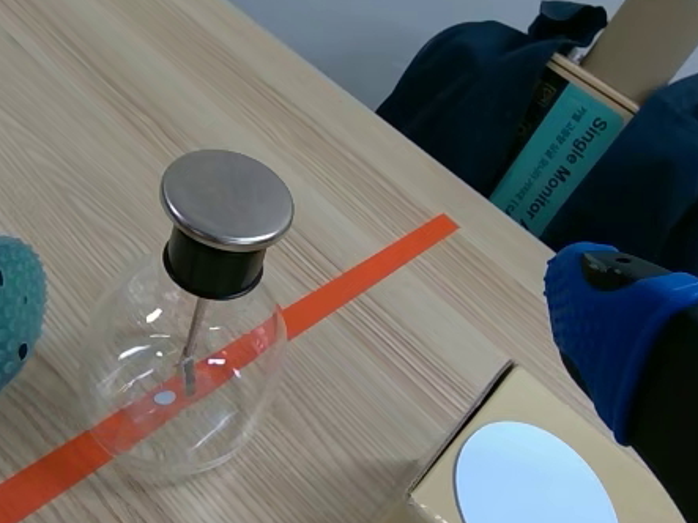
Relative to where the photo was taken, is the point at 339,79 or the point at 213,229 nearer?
the point at 213,229

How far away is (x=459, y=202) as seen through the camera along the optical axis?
551 millimetres

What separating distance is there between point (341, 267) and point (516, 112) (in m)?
0.263

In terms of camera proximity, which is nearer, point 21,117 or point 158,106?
point 21,117

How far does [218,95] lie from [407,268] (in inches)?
9.27

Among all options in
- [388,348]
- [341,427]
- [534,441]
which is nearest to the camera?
[534,441]

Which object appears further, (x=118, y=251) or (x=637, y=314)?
(x=118, y=251)

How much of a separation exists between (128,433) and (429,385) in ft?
0.620

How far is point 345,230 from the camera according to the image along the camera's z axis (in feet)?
1.554

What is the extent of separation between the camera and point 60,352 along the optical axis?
1.083 feet

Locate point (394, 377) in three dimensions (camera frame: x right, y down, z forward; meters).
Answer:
(0.029, 0.073, 0.390)

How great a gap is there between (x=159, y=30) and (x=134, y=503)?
459mm

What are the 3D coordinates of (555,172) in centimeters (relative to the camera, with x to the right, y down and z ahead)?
(20.0, -8.7, 59.6)

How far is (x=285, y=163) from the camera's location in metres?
0.508

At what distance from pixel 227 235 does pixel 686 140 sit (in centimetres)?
47.4

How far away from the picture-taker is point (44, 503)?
0.277 meters

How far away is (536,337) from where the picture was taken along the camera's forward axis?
1.504ft

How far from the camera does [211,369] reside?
26.2cm

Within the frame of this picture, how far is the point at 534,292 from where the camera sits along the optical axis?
496 mm

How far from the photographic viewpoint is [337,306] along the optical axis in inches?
16.40

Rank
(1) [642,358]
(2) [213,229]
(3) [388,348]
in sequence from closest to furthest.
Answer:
(1) [642,358]
(2) [213,229]
(3) [388,348]

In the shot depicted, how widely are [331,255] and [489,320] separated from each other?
0.412 ft

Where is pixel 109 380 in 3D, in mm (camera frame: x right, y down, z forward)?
(-106, 53, 274)
